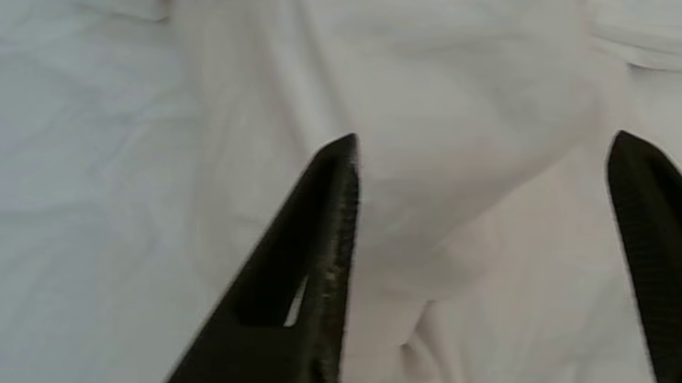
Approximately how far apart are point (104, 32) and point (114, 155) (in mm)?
136

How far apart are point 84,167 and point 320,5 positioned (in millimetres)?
356

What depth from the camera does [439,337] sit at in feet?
0.929

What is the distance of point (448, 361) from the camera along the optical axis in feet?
0.919

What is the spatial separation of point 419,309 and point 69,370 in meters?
0.230

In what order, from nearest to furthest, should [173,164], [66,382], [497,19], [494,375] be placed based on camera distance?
1. [497,19]
2. [494,375]
3. [66,382]
4. [173,164]

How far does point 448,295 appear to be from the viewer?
280 mm

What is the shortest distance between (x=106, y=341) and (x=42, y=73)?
9.73 inches

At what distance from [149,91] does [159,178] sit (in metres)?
0.089

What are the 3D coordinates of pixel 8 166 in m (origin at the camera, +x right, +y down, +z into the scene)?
(-0.237, -0.019, 0.474)

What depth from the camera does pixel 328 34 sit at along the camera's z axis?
167mm

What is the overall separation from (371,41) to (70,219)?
1.134ft

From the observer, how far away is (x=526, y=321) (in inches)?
11.26

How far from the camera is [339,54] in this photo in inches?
6.58

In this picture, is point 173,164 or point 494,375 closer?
point 494,375

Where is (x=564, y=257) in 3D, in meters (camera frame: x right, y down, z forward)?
(0.113, 0.034, 0.292)

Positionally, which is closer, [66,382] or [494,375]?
[494,375]

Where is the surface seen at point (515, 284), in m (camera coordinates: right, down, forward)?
(0.086, 0.046, 0.287)

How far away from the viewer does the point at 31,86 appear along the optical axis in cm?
51.7

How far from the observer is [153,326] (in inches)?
15.73

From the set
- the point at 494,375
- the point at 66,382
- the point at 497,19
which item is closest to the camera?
the point at 497,19

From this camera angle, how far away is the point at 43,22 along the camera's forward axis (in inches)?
22.03
